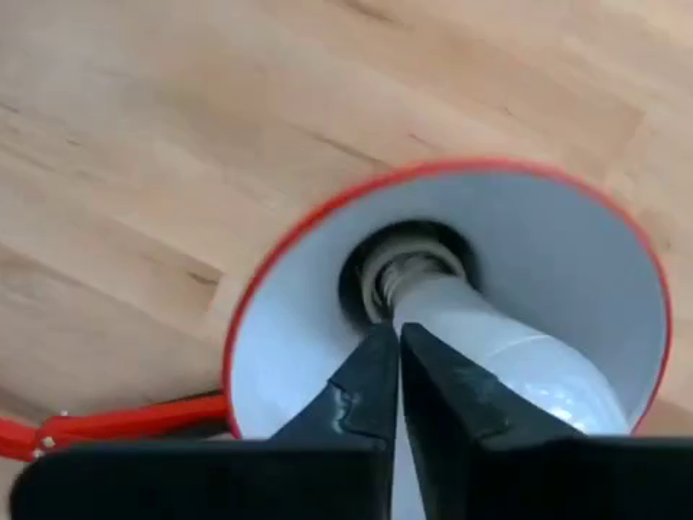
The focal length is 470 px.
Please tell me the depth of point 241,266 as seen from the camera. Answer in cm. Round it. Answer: 26 cm
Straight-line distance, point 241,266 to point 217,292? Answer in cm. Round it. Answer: 2 cm
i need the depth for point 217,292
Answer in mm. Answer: 266 mm
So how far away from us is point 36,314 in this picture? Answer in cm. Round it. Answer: 28 cm
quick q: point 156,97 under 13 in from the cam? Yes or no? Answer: Yes
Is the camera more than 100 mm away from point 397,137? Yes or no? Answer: Yes
